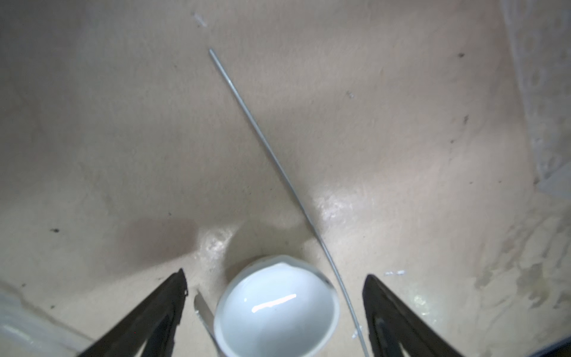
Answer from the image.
Without any mirroring error, which side of the gripper does the tweezers near (x=202, y=308) show up on in the camera image, right or left?
left

Would an arrow drawn from the gripper pointing toward the tweezers near (x=202, y=308) aim to the right or left?
left

